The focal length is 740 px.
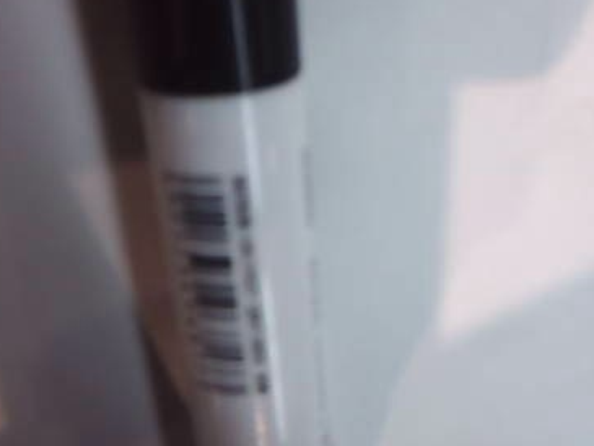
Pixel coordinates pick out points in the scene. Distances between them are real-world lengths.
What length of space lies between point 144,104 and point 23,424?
0.142 feet

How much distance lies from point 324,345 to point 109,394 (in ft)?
0.087

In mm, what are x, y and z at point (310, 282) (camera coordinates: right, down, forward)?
(1, 7, 82)

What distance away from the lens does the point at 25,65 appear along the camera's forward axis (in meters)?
0.074

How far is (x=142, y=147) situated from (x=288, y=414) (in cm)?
3.3

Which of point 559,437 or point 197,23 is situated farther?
point 559,437

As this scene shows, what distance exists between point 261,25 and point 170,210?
2.1cm

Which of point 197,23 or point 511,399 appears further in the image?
point 511,399

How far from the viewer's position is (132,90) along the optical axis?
0.251 ft

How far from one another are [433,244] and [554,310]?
0.021 meters

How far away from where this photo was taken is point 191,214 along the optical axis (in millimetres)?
74

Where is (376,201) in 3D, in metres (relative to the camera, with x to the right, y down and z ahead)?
(0.009, -0.003, 0.086)

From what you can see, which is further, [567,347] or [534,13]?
[567,347]

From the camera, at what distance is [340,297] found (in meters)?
0.091

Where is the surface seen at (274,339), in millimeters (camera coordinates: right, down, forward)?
(-2, 12, 79)

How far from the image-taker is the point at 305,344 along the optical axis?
3.25 inches

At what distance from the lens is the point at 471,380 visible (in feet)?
0.329

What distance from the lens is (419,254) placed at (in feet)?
0.296

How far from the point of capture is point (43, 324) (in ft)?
0.281

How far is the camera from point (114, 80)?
75mm

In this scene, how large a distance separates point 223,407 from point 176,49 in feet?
0.127
